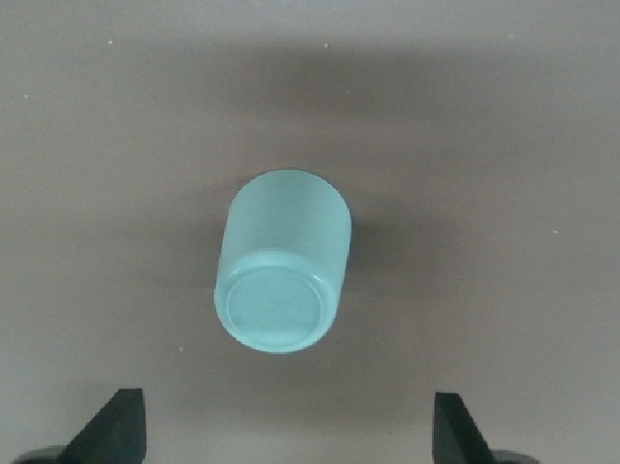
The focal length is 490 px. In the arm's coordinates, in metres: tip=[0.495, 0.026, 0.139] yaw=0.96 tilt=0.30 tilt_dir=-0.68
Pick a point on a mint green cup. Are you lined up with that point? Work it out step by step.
Mint green cup: at (288, 230)
Where the gripper would land: (304, 301)
Error right in the picture ≈ -0.008 m
Error up in the picture ≈ 0.026 m
Picture right, in the arm's axes = (cos(yaw), sin(yaw)) = (cos(0.96), sin(0.96)) = (0.574, 0.819)
Picture up, in the arm's axes = (-sin(yaw), cos(yaw)) = (-0.819, 0.574)
Move = error right * picture right + error up * picture up = -0.008 * (0.574, 0.819) + 0.026 * (-0.819, 0.574) = (-0.026, 0.008) m
Goal = tip + move = (0.495, 0.026) + (-0.026, 0.008) = (0.469, 0.034) m
Length of the move = sqrt((-0.026)^2 + 0.008^2) = 0.027 m
Lined up (within 0.02 m)? 0.027 >= 0.02, so no
